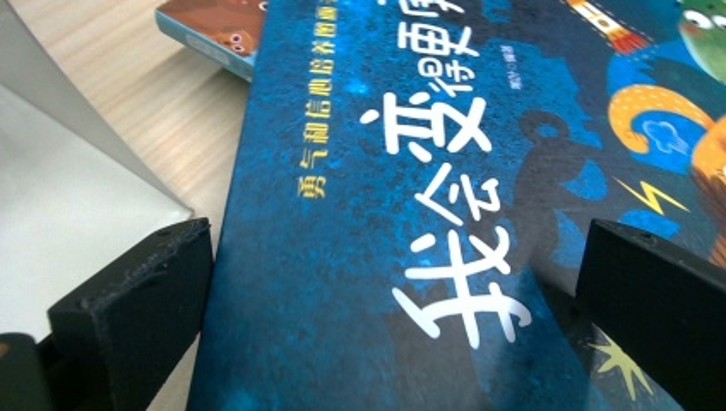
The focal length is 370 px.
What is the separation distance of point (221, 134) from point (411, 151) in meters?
0.09

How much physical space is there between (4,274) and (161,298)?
10.2cm

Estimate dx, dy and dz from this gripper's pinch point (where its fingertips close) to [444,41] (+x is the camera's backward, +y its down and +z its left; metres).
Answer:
(-0.027, -0.069, -0.021)

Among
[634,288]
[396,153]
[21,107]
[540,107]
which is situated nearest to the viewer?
[634,288]

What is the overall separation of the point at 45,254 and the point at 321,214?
0.11 meters

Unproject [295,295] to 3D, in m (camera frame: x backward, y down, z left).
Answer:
(-0.082, 0.020, 0.015)

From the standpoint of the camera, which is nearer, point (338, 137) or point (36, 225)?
point (338, 137)

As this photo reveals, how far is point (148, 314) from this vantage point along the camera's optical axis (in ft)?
0.20

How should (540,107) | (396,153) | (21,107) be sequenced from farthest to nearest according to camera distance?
1. (21,107)
2. (540,107)
3. (396,153)

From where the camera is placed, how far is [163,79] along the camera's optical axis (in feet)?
0.55

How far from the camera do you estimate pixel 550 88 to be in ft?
0.43

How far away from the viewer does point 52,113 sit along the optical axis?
0.14m

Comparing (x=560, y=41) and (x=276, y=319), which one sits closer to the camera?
(x=276, y=319)

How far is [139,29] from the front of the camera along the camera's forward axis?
0.592 feet

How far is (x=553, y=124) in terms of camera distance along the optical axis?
0.12 m

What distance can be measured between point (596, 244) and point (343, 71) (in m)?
0.09

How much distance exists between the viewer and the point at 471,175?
10.3 centimetres

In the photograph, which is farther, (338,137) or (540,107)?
(540,107)

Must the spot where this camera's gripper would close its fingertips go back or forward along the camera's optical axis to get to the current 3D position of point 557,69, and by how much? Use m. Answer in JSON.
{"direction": "forward", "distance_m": 0.027}

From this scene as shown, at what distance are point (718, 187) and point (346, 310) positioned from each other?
0.398 ft

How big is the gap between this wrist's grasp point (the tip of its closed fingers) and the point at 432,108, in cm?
4.0

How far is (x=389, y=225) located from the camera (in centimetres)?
9.3

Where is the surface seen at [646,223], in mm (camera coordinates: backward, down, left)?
(-102, 5, -79)

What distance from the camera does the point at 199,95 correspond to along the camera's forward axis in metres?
0.17

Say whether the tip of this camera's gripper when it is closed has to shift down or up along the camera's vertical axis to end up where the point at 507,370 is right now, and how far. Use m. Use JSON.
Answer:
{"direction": "down", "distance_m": 0.028}

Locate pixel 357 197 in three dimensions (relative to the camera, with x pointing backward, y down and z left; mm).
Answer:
(-96, -2, 2)
